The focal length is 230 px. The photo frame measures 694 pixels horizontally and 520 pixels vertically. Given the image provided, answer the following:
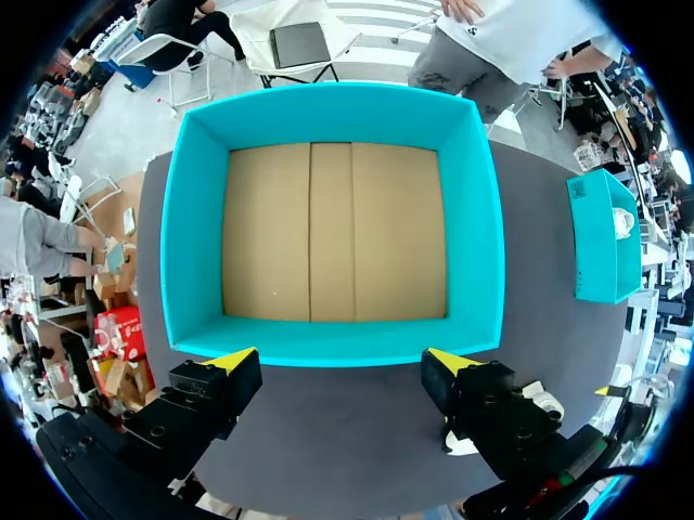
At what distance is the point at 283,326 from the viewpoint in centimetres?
29.9

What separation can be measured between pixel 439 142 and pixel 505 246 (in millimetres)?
218

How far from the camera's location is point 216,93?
108.5 cm

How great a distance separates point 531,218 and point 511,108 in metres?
1.692

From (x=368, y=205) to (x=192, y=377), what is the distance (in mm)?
312

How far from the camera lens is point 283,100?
21.6 cm

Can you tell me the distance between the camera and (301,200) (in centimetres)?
32.8

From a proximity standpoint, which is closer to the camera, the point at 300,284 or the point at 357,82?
the point at 357,82

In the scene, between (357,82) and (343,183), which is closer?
(357,82)

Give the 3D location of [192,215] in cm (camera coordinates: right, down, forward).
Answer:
(-19.8, -6.5, 24.6)

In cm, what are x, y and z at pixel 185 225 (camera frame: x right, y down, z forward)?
(-19.8, -4.9, 23.3)

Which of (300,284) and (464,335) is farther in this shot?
(300,284)

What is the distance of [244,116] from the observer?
9.29 inches

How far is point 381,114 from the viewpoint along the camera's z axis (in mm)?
251

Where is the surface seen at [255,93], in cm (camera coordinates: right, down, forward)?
(-10.4, -20.0, 19.7)

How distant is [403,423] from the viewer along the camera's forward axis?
0.340 meters

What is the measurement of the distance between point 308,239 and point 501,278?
258mm

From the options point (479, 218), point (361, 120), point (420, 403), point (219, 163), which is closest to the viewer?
point (479, 218)

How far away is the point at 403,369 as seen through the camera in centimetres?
34.0

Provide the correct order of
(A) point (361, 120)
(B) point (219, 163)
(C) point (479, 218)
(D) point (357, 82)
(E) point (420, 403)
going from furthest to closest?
(E) point (420, 403), (B) point (219, 163), (A) point (361, 120), (C) point (479, 218), (D) point (357, 82)

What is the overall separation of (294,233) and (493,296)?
0.905 feet

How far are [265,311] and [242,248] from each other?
0.103m

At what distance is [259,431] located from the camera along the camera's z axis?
336 millimetres
